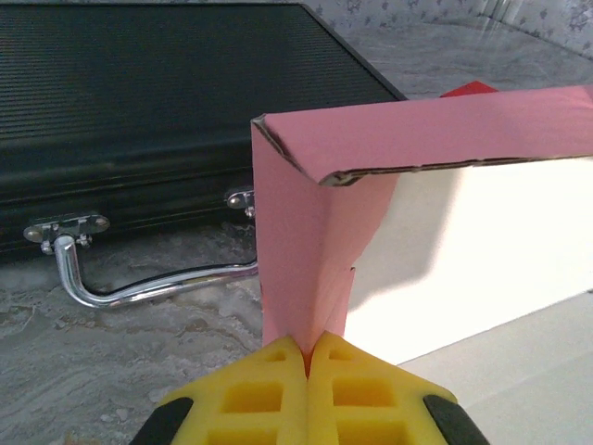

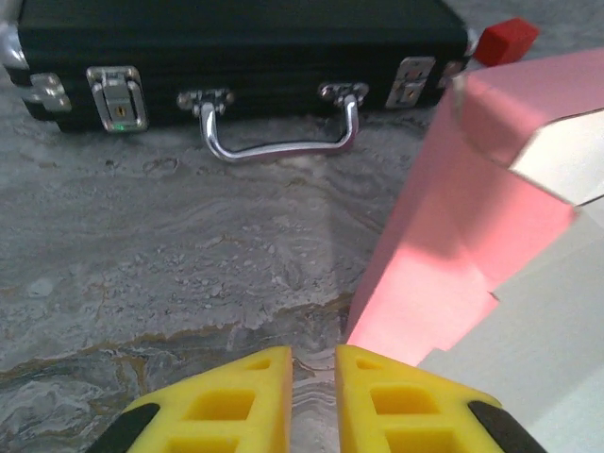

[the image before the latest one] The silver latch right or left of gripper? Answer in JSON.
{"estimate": "left"}
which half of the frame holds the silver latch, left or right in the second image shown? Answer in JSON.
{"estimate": "left"}
